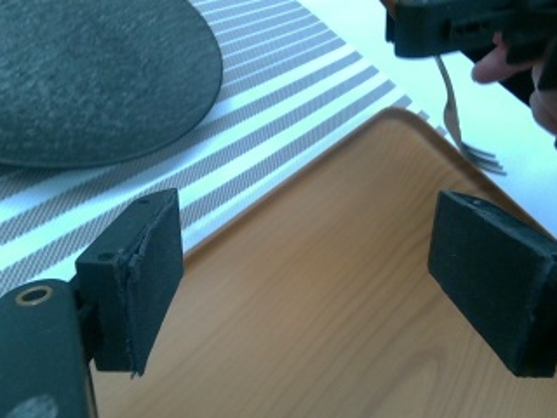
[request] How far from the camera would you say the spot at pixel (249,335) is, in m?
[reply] 0.198 m
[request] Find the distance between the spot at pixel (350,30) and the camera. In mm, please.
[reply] 407 mm
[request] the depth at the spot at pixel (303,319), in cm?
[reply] 21.3 cm
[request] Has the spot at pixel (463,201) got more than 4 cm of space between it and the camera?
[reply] Yep
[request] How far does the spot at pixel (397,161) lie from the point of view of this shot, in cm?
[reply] 31.7 cm
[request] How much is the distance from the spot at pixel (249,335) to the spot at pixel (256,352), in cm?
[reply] 0.9 cm
